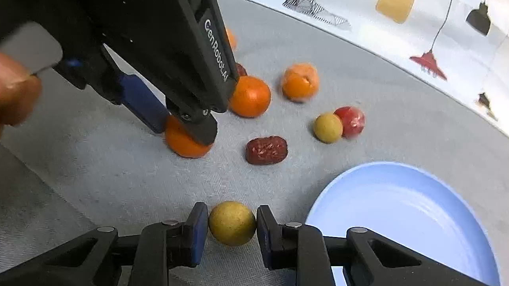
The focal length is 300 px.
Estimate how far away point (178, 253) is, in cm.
9.5
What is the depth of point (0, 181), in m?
0.172
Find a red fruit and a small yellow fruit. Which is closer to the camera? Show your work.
Red fruit: pixel (352, 118), depth ≈ 26.2 cm
Small yellow fruit: pixel (231, 220), depth ≈ 13.3 cm
Depths: 13.3 < 26.2
Closer to the camera: small yellow fruit
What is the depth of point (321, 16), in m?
0.451
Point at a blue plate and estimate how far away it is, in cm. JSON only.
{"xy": [400, 202], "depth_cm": 21.9}
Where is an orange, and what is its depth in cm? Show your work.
Position in the image: (251, 97)
Edges: (244, 116), (259, 79)
Apparent span = √((259 − 244)² + (116 − 79)²) = 40 px
Physical span ≈ 3.6 cm
Distance from the camera = focal length × physical span ÷ apparent span = 300 × 3.6 ÷ 40 = 27.0 cm
